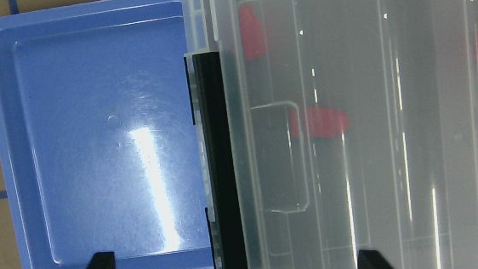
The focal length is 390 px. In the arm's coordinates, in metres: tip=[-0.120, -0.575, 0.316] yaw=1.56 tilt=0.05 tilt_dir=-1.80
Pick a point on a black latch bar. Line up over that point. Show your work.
Black latch bar: at (219, 171)
Spot straight below the gripper: (232, 170)
Gap right in the picture: about -0.011 m
Gap up in the picture: about -0.001 m
Picture right, in the arm's axes = (cos(yaw), sin(yaw)) = (cos(1.56), sin(1.56)) = (0.011, 1.000)
Picture up, in the arm's axes = (-sin(yaw), cos(yaw)) = (-1.000, 0.011)
Move = gap right * picture right + gap up * picture up = -0.011 * (0.011, 1.000) + (-0.001) * (-1.000, 0.011) = (0.001, -0.011) m
New position = tip + move = (-0.120, -0.575) + (0.001, -0.011) = (-0.119, -0.586) m
Length of the move = sqrt(0.001^2 + (-0.011)^2) = 0.011 m
Already lined up (within 0.02 m)? 0.011 < 0.02, so yes
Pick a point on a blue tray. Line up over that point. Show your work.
Blue tray: at (95, 163)
Spot straight below the gripper: (232, 170)
Gap right in the picture: about -0.166 m
Gap up in the picture: about -0.033 m
Picture right, in the arm's axes = (cos(yaw), sin(yaw)) = (cos(1.56), sin(1.56)) = (0.011, 1.000)
Picture up, in the arm's axes = (-sin(yaw), cos(yaw)) = (-1.000, 0.011)
Move = gap right * picture right + gap up * picture up = -0.166 * (0.011, 1.000) + (-0.033) * (-1.000, 0.011) = (0.031, -0.166) m
New position = tip + move = (-0.120, -0.575) + (0.031, -0.166) = (-0.089, -0.741) m
Length of the move = sqrt(0.031^2 + (-0.166)^2) = 0.169 m
Already lined up (within 0.02 m)? 0.169 >= 0.02, so no
